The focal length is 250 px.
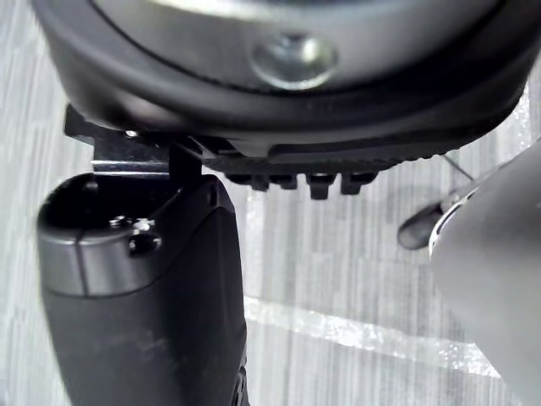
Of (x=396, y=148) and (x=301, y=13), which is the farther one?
(x=396, y=148)

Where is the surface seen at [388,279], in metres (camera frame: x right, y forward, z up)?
(0.258, 0.585, -0.165)

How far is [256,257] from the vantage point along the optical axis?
70.8cm

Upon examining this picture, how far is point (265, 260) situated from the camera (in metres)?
0.70

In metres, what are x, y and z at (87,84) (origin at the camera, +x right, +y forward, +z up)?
(-0.035, 0.048, 0.023)

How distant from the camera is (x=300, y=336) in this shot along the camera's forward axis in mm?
671

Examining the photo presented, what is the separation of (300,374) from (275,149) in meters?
0.77

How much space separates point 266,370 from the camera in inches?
28.24

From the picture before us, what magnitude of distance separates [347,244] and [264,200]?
24.0 centimetres

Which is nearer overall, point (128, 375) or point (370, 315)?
point (128, 375)

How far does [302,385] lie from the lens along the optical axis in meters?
0.68

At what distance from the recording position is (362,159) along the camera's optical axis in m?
0.07

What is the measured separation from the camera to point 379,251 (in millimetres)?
588

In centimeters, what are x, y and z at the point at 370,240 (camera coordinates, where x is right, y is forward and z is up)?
(22.1, 59.4, -7.8)

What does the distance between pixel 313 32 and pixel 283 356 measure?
30.76 inches

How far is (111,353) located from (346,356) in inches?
27.55

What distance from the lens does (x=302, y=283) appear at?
26.08 inches

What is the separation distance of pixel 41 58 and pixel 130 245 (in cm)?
146.1

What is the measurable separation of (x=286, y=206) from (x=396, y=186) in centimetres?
26.1

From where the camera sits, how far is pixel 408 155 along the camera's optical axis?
7.0cm

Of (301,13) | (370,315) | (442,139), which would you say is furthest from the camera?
(370,315)

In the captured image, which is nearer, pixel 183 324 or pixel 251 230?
pixel 183 324

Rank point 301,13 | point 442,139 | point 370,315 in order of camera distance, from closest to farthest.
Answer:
point 301,13, point 442,139, point 370,315
